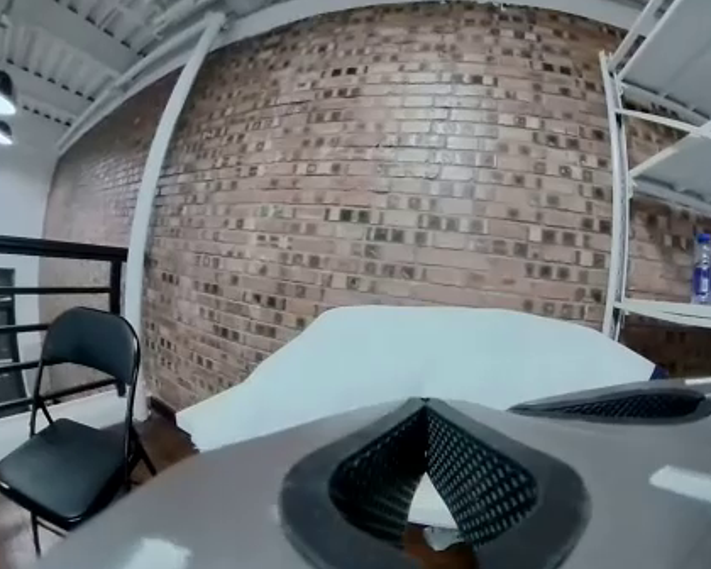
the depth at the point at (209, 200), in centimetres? The camera is 123.8 cm from the point at (209, 200).
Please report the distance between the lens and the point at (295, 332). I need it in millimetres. I'd say 1020 mm.
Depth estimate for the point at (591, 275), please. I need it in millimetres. It's roughly 605 mm from the lens.
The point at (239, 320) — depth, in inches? It's 44.7 in away.
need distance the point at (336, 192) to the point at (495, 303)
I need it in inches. That's roughly 27.8 in.
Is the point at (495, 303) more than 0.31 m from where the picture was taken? yes
